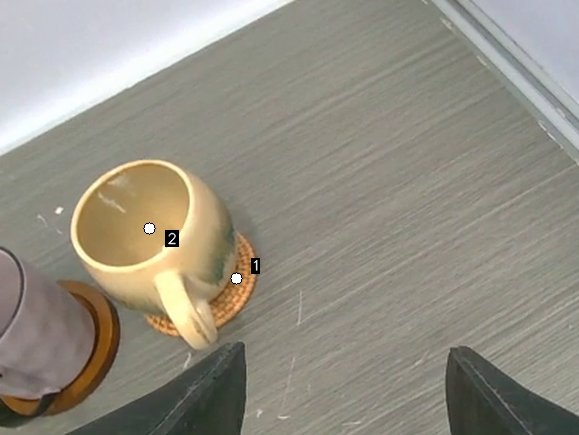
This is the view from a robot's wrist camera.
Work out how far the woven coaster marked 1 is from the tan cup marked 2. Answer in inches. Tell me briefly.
Going straight from the woven coaster marked 1 to the tan cup marked 2 covers 2.8 inches.
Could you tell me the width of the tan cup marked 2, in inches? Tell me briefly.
For the tan cup marked 2, the width is 4.3 inches.
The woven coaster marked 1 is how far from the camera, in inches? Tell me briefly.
The z-distance from the camera to the woven coaster marked 1 is 16.4 inches.
